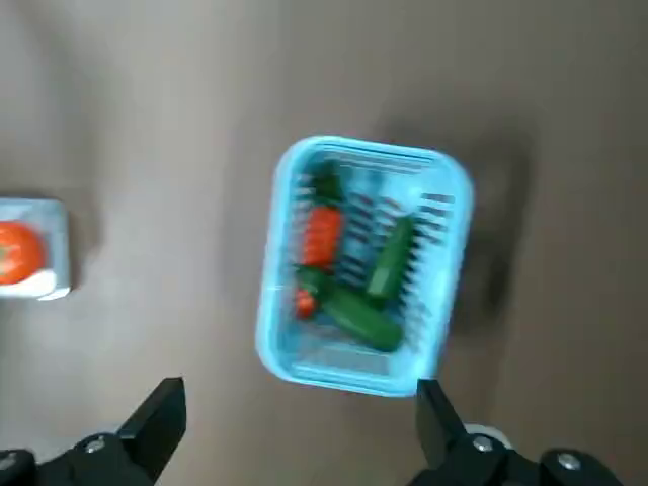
What's the lateral misalignment of the basket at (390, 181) relative to the jaws?

99 millimeters to the right

How far forward, along the gripper's axis, is the basket from the tips of the jaws?

414 millimeters

camera image wise should i go up or down to be aiming at the basket

up

